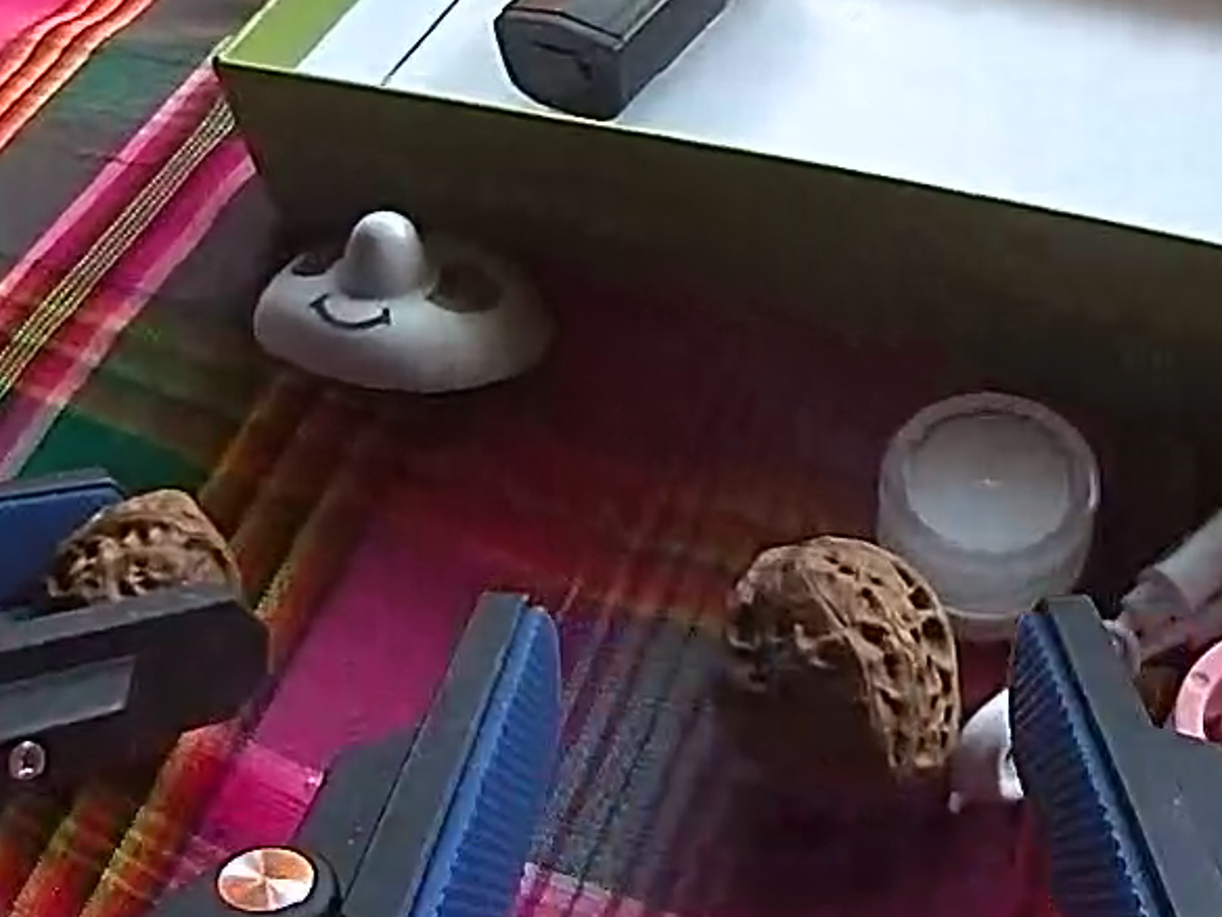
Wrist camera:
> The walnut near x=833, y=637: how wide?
About 2.5 cm.
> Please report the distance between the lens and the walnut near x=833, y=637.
About 12.8 cm.
